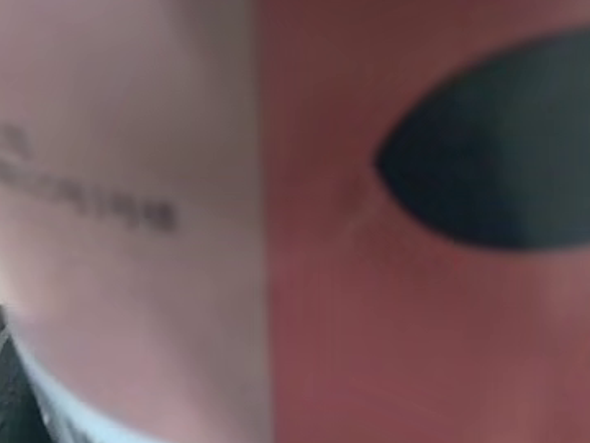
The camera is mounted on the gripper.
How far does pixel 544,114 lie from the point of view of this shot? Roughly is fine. about 52 millimeters
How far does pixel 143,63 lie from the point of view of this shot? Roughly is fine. about 50 millimeters
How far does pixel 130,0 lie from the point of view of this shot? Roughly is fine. about 49 millimeters
